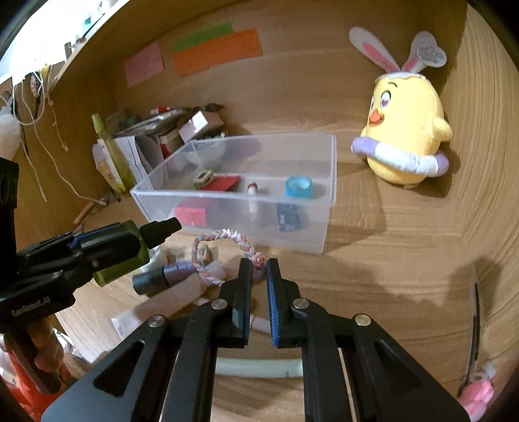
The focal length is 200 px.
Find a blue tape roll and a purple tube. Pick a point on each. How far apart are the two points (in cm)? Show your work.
Blue tape roll: pixel (298, 187), depth ≈ 28.0 cm
Purple tube: pixel (162, 278), depth ≈ 19.2 cm
Offset in the image plane ≈ 19.4 cm
Depth offset = 28.0 − 19.2 = 8.8 cm
Distance = √(offset in the image plane² + depth offset²) = √(19.4² + 8.8²) = 21.3 cm
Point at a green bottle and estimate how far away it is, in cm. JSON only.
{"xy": [126, 267], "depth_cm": 12.6}
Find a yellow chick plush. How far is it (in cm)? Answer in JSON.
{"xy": [405, 130], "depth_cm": 18.2}
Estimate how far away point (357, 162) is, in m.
0.331
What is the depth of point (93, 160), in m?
0.409
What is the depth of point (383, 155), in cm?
20.3
